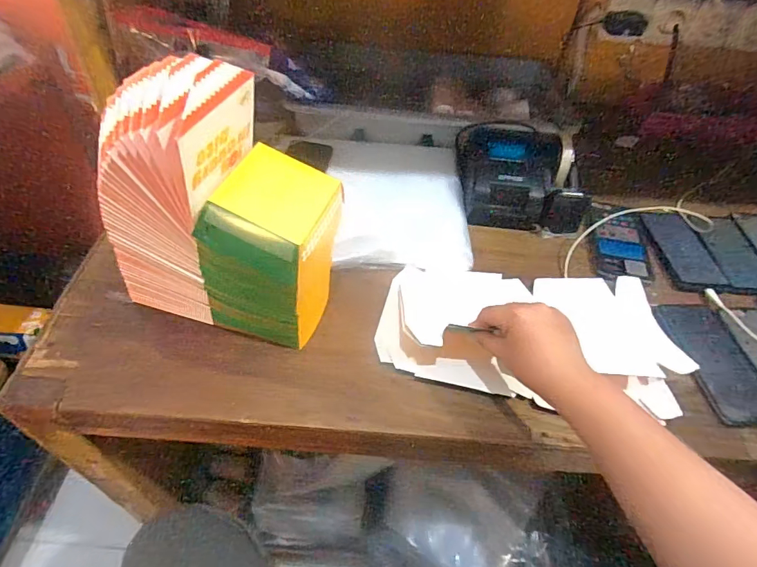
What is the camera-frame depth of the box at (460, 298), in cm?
53.0
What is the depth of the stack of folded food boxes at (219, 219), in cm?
44.3
